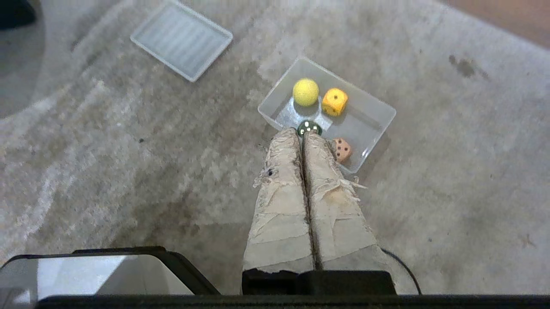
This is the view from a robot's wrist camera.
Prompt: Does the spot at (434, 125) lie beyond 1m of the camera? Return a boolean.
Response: false

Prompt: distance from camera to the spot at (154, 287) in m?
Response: around 0.385m

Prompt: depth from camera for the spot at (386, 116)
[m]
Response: around 0.641m

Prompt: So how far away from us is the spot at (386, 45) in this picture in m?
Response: around 0.734m

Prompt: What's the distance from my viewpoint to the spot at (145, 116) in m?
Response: around 0.745m

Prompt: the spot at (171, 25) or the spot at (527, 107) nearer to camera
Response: the spot at (527, 107)

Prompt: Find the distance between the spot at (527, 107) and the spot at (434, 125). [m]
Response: around 0.225m

